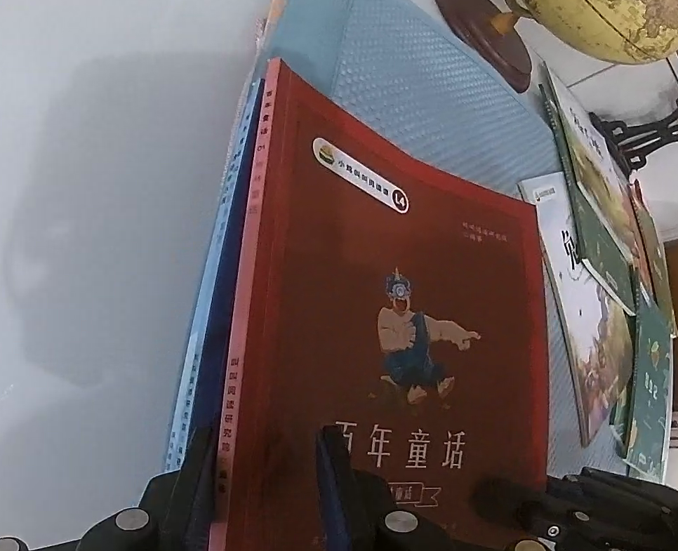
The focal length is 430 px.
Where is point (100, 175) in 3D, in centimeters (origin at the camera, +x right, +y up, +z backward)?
(-8.7, 4.0, -14.1)

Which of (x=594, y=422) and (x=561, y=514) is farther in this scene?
(x=594, y=422)

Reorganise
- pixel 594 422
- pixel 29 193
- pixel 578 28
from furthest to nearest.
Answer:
pixel 594 422
pixel 578 28
pixel 29 193

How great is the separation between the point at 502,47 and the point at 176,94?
1.119 feet

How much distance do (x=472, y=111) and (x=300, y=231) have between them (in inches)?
8.53

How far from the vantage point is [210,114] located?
0.174 meters

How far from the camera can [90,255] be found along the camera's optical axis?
0.436 ft

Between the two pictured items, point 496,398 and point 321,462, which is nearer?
point 321,462

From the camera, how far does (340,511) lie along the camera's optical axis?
3.17 inches

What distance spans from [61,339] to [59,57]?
0.404 ft

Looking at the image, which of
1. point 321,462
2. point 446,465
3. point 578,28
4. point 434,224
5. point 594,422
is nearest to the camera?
point 321,462

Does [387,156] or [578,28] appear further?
[578,28]

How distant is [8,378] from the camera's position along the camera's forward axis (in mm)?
107

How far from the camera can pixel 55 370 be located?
0.117 meters

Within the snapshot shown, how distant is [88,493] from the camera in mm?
112

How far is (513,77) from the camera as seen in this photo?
1.209 feet

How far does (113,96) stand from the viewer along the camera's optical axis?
151 mm

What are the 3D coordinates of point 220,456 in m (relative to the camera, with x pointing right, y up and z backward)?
(-0.031, -0.048, -0.103)

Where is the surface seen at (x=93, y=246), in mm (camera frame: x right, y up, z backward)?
(-85, 12, -134)

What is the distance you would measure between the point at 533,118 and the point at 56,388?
0.423 meters

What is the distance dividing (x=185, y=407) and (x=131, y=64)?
0.148 m

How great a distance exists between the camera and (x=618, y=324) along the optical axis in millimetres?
392

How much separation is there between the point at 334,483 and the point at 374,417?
6.4cm
